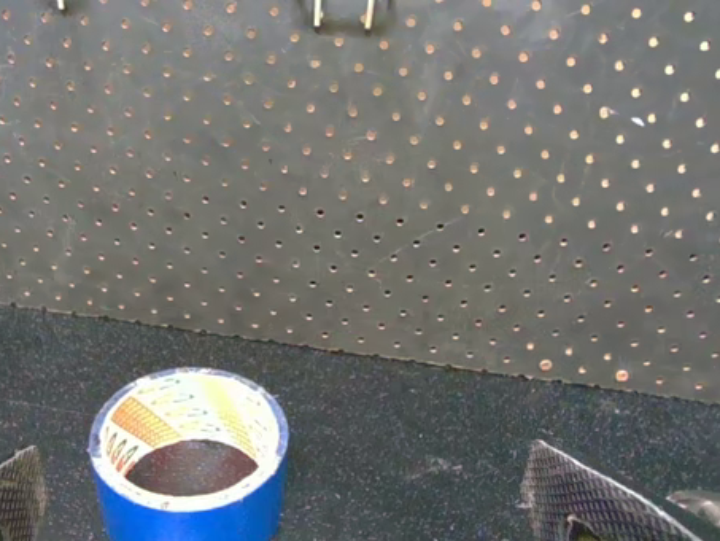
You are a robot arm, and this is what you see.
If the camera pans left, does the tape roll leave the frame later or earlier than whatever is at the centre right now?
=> Later
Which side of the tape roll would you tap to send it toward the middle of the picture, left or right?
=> Left
